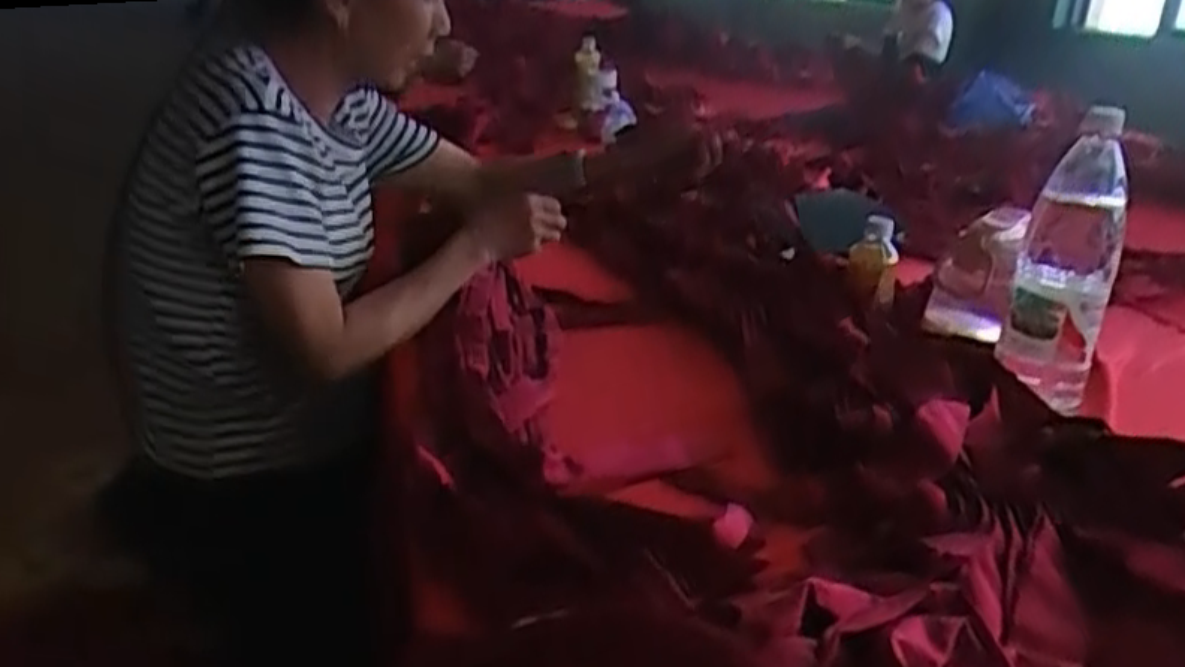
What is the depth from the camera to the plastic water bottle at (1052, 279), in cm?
102.6
